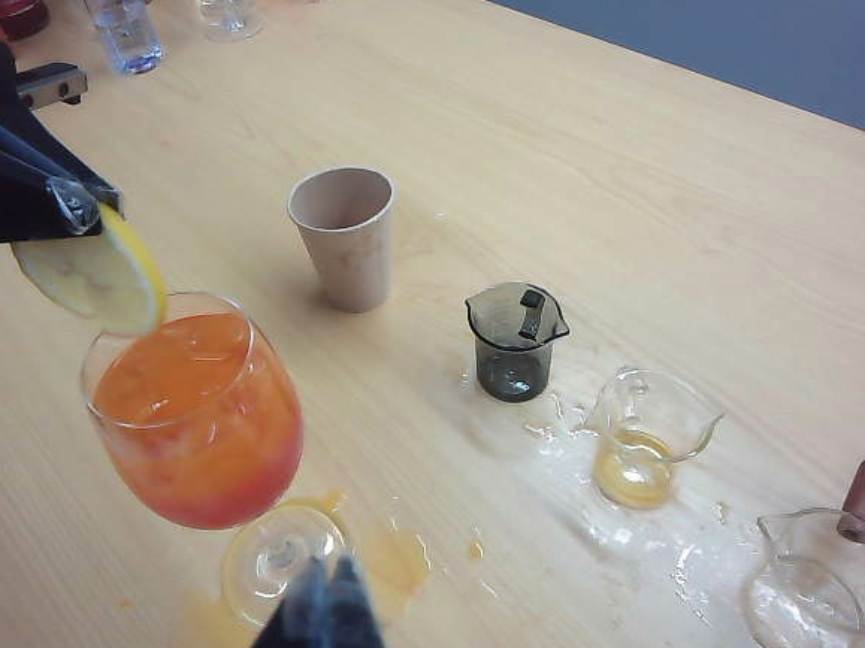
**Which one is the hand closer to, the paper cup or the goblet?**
The goblet.

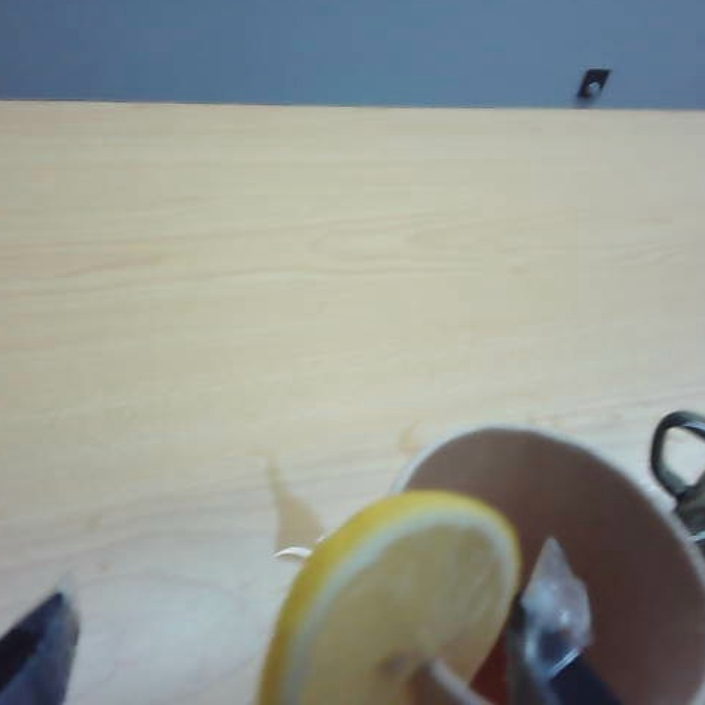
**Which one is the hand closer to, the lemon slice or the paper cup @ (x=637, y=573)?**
The lemon slice.

